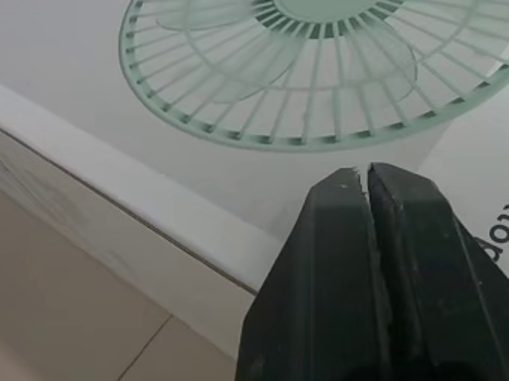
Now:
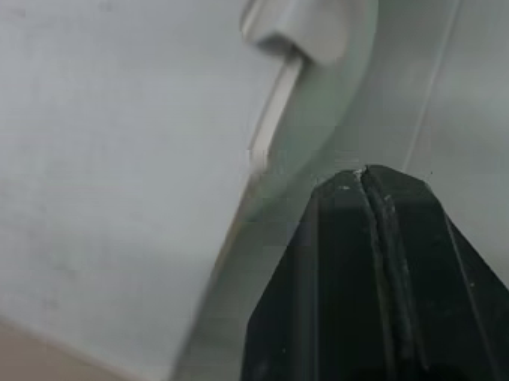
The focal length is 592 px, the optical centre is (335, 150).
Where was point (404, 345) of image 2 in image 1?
on the gripper
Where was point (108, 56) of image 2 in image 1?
[490, 118]
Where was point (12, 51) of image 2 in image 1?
[375, 90]
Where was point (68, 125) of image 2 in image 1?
[447, 171]
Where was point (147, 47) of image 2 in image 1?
out of view
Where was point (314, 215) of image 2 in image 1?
on the gripper
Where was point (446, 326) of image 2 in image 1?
on the gripper
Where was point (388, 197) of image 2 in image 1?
on the gripper
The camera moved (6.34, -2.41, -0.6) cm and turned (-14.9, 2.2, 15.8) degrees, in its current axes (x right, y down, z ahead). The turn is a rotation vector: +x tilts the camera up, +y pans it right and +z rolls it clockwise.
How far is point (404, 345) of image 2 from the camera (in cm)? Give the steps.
Match in image 1: it moves with the camera, so can't triangulate
Depth ~ 6.0 cm
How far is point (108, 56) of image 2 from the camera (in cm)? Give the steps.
Match in image 1: (490, 118)
Lens distortion: small
Corrected for the turn = (490, 118) rotated by (14.9, -2.2, -15.8) degrees = (437, -80)
Disparity in x = 437 - 108 = 329 px
Pixels from centre = 437 - 335 = 102 px
Depth = (focal length * move right - pixels from centre * move ahead) / disparity = (592 * 6.34 - 102 * (-0.6)) / 329 = (3753.28 - (-61.2)) / 329 = 3814.48 / 329 = 11.6 cm
